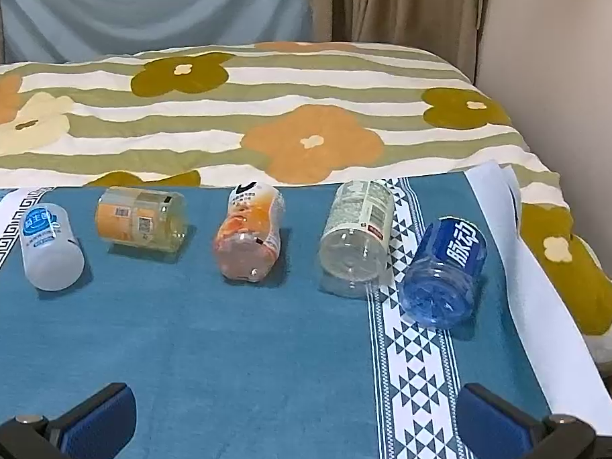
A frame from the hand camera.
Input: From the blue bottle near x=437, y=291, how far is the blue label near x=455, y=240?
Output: 53 millimetres
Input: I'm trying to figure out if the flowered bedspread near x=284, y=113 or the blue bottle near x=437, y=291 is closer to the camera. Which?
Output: the blue bottle
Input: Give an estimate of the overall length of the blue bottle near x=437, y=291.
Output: 102 millimetres
